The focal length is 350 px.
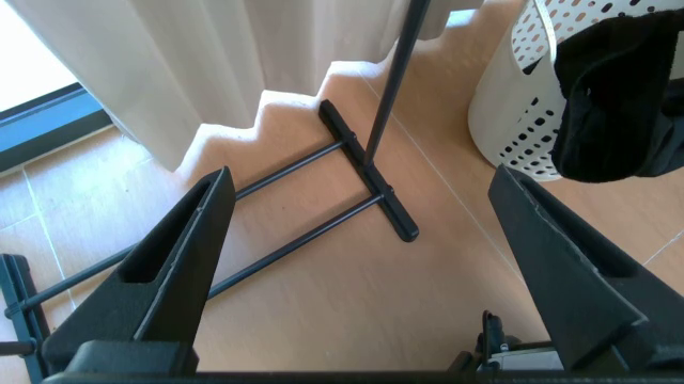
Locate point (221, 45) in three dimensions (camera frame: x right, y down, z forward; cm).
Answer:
(-20.3, -25.6, 61.2)

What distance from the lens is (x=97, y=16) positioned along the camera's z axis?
474mm

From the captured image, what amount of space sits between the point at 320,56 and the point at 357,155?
0.242 m

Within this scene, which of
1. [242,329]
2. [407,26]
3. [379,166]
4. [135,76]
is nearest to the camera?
[407,26]

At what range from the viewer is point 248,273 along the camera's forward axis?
741mm

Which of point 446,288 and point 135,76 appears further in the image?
point 446,288

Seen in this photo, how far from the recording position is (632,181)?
2.933 ft

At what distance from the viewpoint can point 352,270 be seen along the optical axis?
771 millimetres

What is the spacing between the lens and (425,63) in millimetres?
1001

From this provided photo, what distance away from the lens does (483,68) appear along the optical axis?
3.288 ft

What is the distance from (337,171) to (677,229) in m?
0.847

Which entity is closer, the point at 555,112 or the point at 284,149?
the point at 555,112

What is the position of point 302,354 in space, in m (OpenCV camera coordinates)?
(-0.070, 0.329, 0.699)

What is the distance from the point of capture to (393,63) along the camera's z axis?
1.670 ft

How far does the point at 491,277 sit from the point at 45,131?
3.436ft

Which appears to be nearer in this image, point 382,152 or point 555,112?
point 555,112

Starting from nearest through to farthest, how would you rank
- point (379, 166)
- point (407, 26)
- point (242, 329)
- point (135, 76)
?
point (407, 26) < point (135, 76) < point (242, 329) < point (379, 166)

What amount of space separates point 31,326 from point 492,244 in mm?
967

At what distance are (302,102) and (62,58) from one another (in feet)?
1.786

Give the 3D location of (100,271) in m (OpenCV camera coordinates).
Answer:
(-0.494, 0.169, 0.726)

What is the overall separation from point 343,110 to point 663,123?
2.076 ft

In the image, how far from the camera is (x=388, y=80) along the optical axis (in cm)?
54.3

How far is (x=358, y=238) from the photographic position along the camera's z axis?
0.799m
